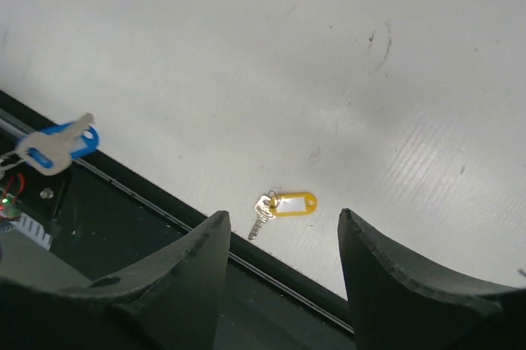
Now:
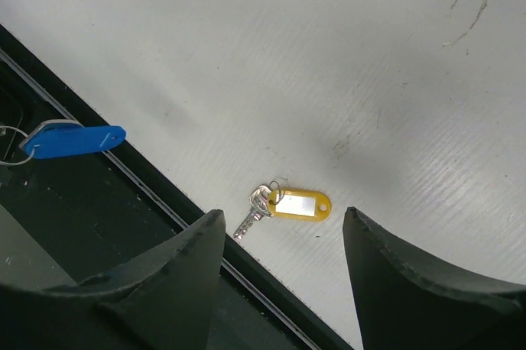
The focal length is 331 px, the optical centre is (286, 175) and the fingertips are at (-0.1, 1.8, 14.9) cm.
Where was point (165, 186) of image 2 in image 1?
[187, 213]
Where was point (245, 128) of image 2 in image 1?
[242, 156]
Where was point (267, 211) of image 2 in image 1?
[270, 214]
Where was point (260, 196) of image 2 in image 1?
[263, 204]
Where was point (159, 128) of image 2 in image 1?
[177, 168]
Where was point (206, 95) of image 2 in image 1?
[208, 137]
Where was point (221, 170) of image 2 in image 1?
[230, 191]
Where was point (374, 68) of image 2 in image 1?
[326, 96]
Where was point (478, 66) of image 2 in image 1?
[395, 83]
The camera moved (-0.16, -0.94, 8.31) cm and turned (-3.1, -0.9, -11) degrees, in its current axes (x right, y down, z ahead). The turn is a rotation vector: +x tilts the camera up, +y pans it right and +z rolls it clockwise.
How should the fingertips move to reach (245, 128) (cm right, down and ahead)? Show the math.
Same point in image 1: (242, 156)
Lens distortion: small
Without the rotation = (242, 156) rotated by (3.1, 0.9, 11) degrees = (253, 131)
Shift in x = 253 - 245 = 8 px, too small to triangulate
Depth by eye: about 25.3 cm
Right of the camera = (x - centre x) * depth / focal length = (245 - 286) * 25.3 / 331 = -3.1 cm
Down from the camera = (y - centre y) * depth / focal length = (128 - 175) * 25.3 / 331 = -3.6 cm
Offset = (right, down, depth) - fingertips = (-3.1, -3.6, 25.3) - (-0.1, 1.8, 14.9) = (-3.0, -5.4, 10.4) cm
Would the fingertips close on that exact spot? no
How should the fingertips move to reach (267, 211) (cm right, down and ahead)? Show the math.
Same point in image 1: (270, 214)
Lens distortion: small
Without the rotation = (270, 214) rotated by (3.1, 0.9, 11) degrees = (270, 193)
Shift in y = 193 - 211 = -18 px
Pixels from centre = 193 - 175 = 18 px
Depth = (focal length * move down - pixels from centre * move ahead) / shift = (331 * (-0.94) - 18 * 8.31) / (-18) = (-311.14 - 149.58) / (-18) = -460.72 / (-18) = 25.6 cm
Right of the camera = (x - centre x) * depth / focal length = (267 - 286) * 25.6 / 331 = -1.5 cm
Down from the camera = (y - centre y) * depth / focal length = (211 - 175) * 25.6 / 331 = 2.8 cm
Offset = (right, down, depth) - fingertips = (-1.5, 2.8, 25.6) - (-0.1, 1.8, 14.9) = (-1.4, 1.0, 10.7) cm
Would the fingertips close on that exact spot? no
